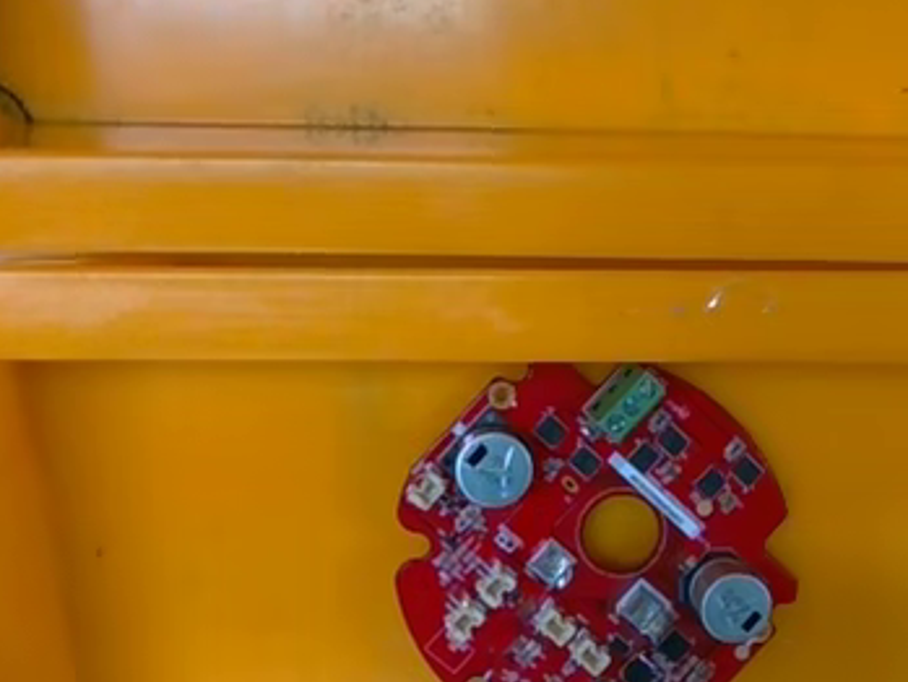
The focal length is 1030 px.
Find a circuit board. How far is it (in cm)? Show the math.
Pixel: (506, 592)
Edges: (448, 427), (733, 678)
Apparent size = √((733 - 448)² + (678 - 427)²) = 380 px
True size ≈ 9.2 cm
Depth = focal length · true size / apparent size = 1030 · 9.2 / 380 = 24.9 cm
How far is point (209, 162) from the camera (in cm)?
15.9
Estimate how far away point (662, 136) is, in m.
0.218
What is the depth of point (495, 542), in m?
0.236
